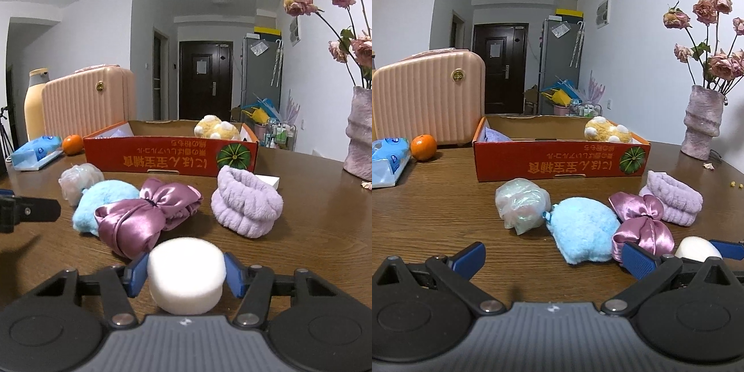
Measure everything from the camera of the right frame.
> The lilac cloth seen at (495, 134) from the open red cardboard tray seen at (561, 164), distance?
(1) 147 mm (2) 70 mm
(1)
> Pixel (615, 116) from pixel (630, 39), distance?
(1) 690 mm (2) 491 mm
(1)
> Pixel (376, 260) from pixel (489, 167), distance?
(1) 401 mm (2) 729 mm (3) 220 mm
(3)
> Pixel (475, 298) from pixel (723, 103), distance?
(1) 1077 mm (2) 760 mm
(2)
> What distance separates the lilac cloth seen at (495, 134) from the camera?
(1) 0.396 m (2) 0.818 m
(1)
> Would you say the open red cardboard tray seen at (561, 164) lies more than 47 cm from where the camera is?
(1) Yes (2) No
(2)
